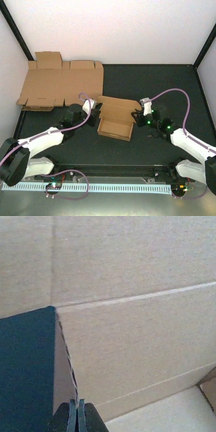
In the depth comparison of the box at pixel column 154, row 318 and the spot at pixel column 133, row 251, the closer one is the spot at pixel column 133, row 251.
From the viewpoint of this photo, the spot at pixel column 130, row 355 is 162 millimeters away.
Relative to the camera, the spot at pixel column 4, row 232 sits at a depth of 71 millimeters.
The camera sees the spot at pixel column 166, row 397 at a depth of 253 millimeters.
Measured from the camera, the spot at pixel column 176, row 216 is 106 millimeters away.
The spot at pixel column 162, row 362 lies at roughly 194 millimeters from the camera.
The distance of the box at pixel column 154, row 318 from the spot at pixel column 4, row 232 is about 101 millimeters.
